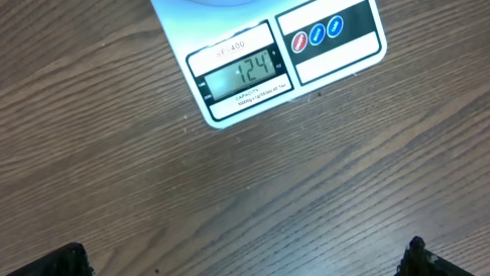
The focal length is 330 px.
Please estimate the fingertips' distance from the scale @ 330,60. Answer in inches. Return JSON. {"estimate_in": 7.8}
